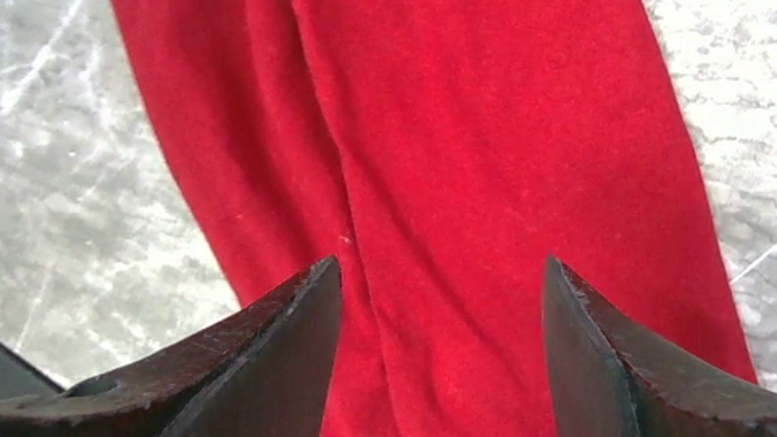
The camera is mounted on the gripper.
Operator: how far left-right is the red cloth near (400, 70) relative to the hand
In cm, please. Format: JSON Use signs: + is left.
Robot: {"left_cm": 1.9}
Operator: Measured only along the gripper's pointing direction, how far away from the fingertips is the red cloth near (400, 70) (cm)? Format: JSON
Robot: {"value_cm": 11.5}
